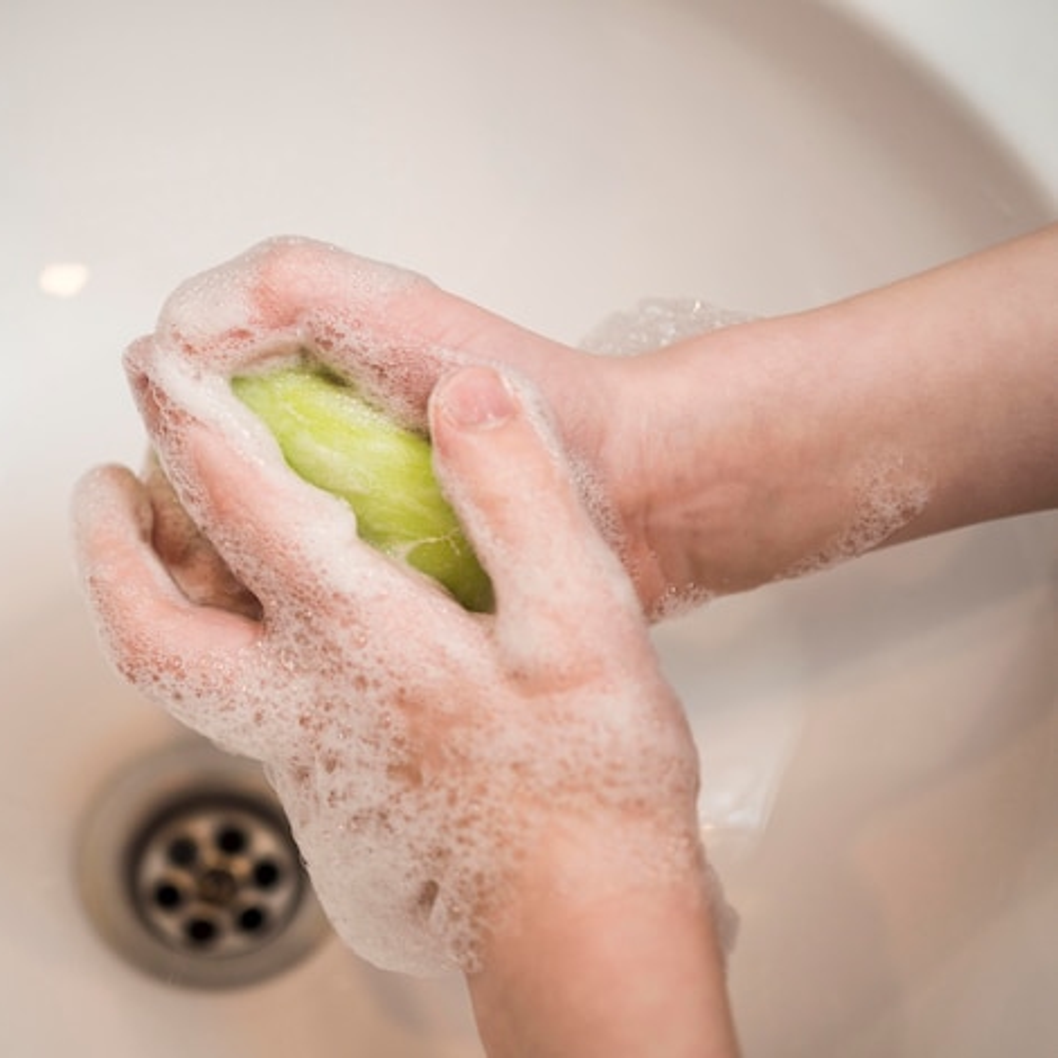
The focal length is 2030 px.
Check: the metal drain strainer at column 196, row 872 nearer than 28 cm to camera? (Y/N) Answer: N.
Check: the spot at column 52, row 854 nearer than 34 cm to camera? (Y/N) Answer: N.
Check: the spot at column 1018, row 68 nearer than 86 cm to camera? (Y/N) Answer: Y.
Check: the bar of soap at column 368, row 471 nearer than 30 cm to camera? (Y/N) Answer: N.
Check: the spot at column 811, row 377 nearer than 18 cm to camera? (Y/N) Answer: N.
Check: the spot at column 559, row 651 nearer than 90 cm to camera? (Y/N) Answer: Y.
